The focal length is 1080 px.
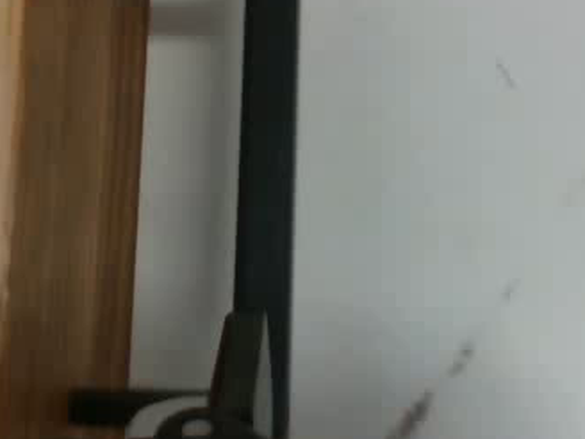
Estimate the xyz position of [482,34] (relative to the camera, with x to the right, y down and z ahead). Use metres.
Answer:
(0.061, -0.059, 0.343)

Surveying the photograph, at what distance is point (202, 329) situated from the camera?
1.097ft

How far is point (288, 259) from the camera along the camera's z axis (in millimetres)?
275

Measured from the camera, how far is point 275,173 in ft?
0.906

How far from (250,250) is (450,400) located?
0.291ft

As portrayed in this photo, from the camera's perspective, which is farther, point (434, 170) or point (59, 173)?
point (434, 170)

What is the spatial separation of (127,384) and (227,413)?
192 mm

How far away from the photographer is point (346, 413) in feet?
1.065

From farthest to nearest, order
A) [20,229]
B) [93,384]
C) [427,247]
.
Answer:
[427,247]
[93,384]
[20,229]

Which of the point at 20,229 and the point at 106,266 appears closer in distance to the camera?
the point at 20,229

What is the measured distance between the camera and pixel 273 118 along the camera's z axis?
278 mm

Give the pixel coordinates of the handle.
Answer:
[271,136]

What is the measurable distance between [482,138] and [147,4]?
117 millimetres

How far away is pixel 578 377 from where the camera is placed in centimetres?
31.9

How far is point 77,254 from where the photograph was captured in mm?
278

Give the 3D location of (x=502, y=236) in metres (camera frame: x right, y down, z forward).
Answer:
(0.064, 0.005, 0.330)

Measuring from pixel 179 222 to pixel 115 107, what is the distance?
0.047 metres

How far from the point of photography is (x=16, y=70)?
235 millimetres
